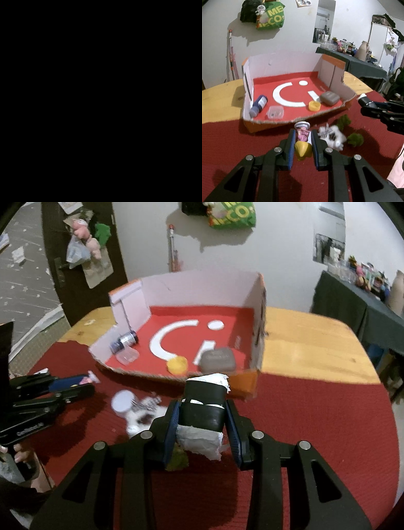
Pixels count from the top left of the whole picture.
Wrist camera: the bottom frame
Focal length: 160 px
Q1. Who's closer to the camera, the round white tin located at (x=122, y=402) or the point at (x=233, y=236)?
A1. The round white tin located at (x=122, y=402)

Q2. I want the one farther from the camera, the point at (x=159, y=323) or the point at (x=167, y=238).
A2. The point at (x=167, y=238)

Q3. Camera distance of the point at (x=298, y=293)?
A3. Around 102.7 centimeters

Q4. Estimate the distance between the camera and the point at (x=192, y=264).
A4. Around 114.1 centimeters

Q5. depth from camera for the point at (x=333, y=400)
A5. Around 16.7 centimeters

